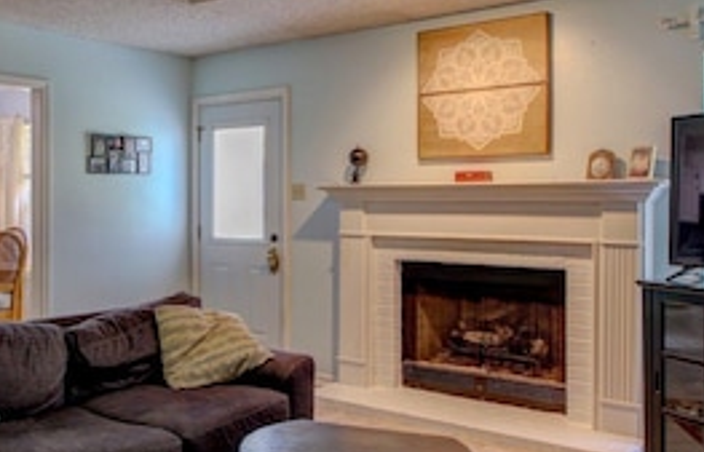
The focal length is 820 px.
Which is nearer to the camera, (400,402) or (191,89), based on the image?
(400,402)

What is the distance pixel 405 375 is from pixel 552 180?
1.52m

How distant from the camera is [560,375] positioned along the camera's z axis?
4723 mm

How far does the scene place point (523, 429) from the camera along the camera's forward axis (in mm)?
4329

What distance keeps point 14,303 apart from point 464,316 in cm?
296

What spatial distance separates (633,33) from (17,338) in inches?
130

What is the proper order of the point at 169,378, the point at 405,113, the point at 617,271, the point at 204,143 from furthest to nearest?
the point at 204,143 > the point at 405,113 > the point at 617,271 > the point at 169,378

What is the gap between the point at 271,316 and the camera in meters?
5.73

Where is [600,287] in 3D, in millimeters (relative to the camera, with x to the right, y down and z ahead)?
(1230, 306, 4346)

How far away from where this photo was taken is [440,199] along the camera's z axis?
4.84 meters

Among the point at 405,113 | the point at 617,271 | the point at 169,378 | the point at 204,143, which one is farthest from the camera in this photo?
the point at 204,143

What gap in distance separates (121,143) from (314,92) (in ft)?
4.56

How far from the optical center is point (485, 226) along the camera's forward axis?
4.70 metres

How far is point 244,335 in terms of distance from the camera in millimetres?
3679

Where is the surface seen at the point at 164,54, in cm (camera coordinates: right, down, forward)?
(-140, -127, 588)

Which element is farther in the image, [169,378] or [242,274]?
[242,274]

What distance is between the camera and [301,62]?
5.55m

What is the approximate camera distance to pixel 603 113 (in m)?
4.43

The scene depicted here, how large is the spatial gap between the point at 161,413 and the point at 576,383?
234 cm

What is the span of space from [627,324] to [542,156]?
3.26 ft

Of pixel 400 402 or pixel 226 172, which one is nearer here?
pixel 400 402

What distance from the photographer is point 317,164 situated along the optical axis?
5.51 metres

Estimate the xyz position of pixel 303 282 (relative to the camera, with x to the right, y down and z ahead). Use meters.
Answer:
(-0.35, 0.38, 5.58)
